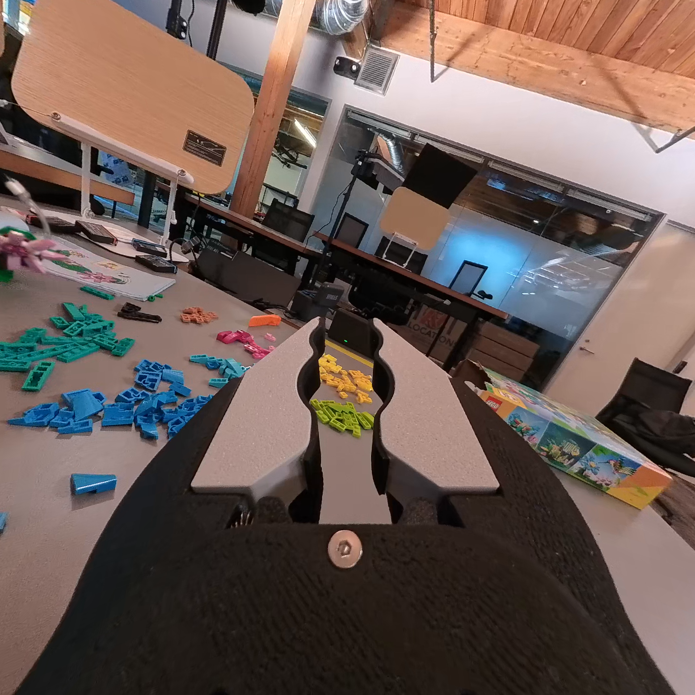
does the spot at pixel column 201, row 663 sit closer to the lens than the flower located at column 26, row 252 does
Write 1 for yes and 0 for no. 1
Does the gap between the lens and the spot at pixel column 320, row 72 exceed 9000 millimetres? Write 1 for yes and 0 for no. 0
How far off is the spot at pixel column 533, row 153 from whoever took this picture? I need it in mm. 3193 millimetres.
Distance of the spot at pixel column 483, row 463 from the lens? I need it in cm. 6.8 centimetres.
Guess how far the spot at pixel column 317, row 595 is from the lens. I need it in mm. 45 millimetres.
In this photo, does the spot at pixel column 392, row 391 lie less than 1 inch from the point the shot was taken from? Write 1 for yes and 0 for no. 0
